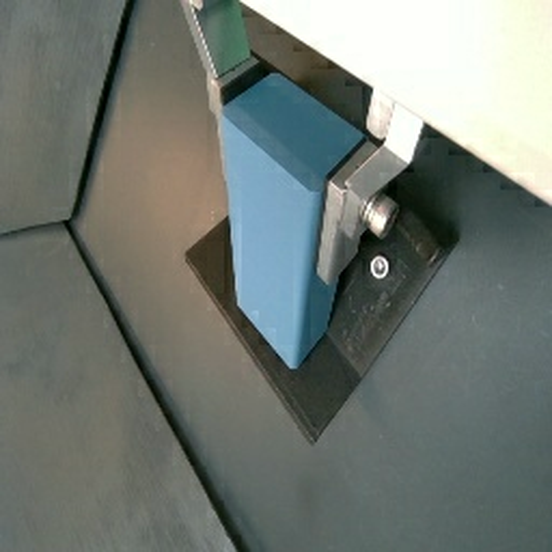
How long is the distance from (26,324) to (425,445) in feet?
1.161

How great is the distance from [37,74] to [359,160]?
0.316 metres

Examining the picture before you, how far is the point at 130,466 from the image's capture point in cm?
27.6

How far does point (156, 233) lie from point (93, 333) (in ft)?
0.333

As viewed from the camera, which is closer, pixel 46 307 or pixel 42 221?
pixel 46 307

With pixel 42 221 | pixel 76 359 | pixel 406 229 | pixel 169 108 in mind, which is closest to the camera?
pixel 406 229

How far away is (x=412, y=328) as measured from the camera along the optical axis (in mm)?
184

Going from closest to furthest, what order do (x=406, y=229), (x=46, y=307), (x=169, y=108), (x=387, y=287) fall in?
(x=406, y=229) → (x=387, y=287) → (x=169, y=108) → (x=46, y=307)

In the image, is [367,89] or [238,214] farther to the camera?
[367,89]

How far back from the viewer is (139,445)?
0.282 meters

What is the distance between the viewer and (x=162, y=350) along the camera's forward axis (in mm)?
300

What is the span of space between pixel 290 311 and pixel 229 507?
17.2cm

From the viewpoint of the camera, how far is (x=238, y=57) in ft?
0.456

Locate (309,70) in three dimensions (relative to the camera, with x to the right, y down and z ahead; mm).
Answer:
(24, -94, 205)

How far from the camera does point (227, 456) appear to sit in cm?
26.6

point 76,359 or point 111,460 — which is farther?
point 76,359

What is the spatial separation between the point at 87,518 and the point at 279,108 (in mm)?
276

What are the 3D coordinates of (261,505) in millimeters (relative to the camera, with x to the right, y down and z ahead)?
(-6, 129, 251)

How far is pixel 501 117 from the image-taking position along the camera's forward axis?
2.47 inches

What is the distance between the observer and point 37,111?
0.311 m

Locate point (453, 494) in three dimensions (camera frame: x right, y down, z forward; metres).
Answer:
(0.099, 0.088, 0.178)

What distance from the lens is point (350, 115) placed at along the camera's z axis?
0.194 m
